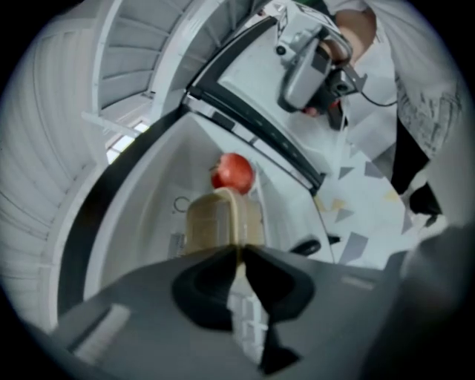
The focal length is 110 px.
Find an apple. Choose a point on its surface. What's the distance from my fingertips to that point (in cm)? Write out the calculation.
Where the fingertips would meet: at (246, 241), depth ≈ 11.0 cm
Apple: at (231, 173), depth ≈ 17.8 cm
Forward = object depth - fingertip depth = 17.8 - 11.0 = 6.8 cm
Right of the fingertips ≈ -1.9 cm
Down from the fingertips ≈ -8.0 cm
Distance = sqrt(forward^2 + right^2 + down^2) = sqrt(6.8^2 + (-1.9)^2 + (-8.0)^2) = 10.7 cm
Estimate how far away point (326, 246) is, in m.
0.247
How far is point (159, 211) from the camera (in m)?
0.234
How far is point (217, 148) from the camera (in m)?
0.218
